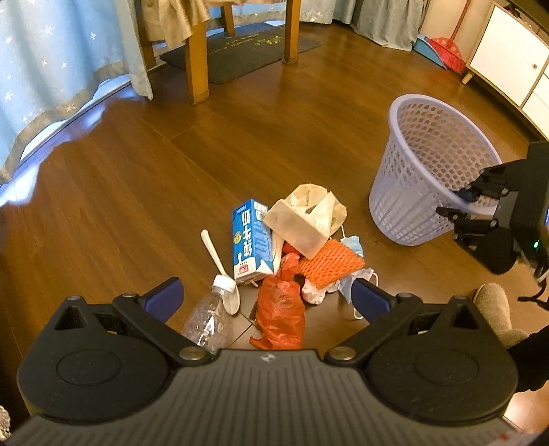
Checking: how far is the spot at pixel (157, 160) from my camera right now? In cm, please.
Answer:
50.6 cm.
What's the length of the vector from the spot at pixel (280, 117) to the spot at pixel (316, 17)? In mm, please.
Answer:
886 mm.
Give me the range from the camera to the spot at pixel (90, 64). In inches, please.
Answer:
19.6 in.
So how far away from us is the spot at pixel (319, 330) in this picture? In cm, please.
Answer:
36.7 cm.
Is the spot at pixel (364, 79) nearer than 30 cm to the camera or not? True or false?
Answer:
False.
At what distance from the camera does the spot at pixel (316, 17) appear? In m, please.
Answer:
0.980 m.
